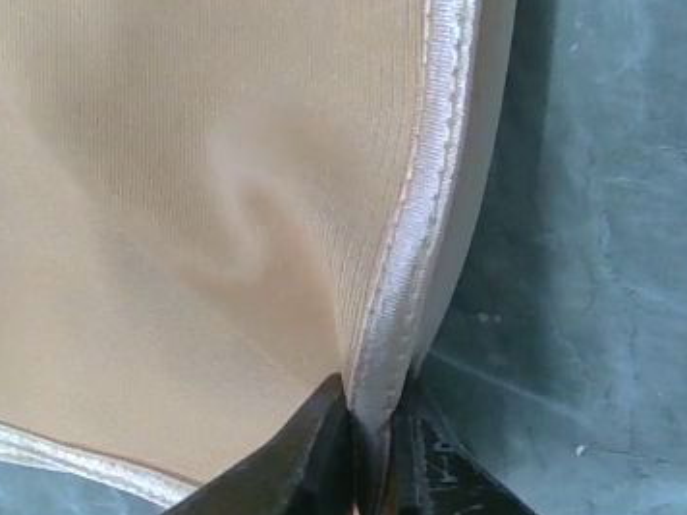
- the camera and the surface at (292, 500) less than 2 in apart?
- No
- the camera and the surface at (686, 95) less than 3 in apart?
- No
- the camera and the surface at (83, 506) less than 5.1 in apart?
- No
- the camera and the surface at (572, 216) less than 2 in apart?
- No
